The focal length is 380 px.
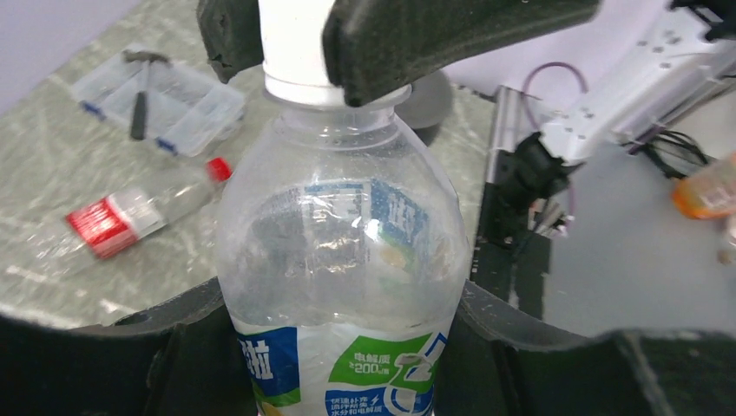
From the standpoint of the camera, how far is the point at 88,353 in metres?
0.044

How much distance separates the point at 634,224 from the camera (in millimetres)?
679

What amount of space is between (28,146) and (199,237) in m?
0.269

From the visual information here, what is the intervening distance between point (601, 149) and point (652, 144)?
0.125 metres

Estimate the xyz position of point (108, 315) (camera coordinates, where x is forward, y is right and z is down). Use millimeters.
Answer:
(426, -297, 121)

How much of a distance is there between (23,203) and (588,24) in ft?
2.958

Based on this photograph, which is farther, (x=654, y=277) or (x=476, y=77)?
(x=476, y=77)

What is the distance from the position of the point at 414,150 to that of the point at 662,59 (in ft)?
1.452

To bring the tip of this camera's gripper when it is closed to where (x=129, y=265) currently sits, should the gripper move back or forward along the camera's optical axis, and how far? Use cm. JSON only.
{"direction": "forward", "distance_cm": 30.9}

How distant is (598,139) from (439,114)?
23.8cm

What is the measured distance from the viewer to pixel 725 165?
0.647 metres

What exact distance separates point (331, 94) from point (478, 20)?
0.098ft

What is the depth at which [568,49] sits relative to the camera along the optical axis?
69.9cm

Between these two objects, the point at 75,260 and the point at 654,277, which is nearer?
the point at 75,260

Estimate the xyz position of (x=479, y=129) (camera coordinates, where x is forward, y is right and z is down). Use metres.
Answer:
(0.718, 0.216, -0.155)

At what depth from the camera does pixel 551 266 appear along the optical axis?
59.1 cm

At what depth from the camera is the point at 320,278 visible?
0.076 meters

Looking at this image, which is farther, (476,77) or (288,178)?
(476,77)

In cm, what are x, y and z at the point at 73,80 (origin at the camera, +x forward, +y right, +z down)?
(57.3, -45.4, -20.2)

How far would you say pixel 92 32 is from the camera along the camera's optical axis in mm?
617

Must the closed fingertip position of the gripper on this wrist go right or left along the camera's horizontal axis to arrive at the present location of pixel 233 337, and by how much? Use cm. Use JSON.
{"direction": "left", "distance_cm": 2.6}

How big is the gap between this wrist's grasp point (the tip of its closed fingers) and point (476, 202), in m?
0.516

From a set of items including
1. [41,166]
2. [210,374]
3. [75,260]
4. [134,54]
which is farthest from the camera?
[134,54]

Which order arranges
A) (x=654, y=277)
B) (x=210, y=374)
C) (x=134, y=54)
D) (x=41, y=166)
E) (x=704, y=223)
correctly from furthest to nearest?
(x=704, y=223) → (x=654, y=277) → (x=134, y=54) → (x=41, y=166) → (x=210, y=374)

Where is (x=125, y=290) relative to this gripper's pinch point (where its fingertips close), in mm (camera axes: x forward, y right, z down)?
(293, -282, 79)

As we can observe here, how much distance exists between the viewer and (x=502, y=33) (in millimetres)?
74

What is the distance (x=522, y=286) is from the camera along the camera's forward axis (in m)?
0.559
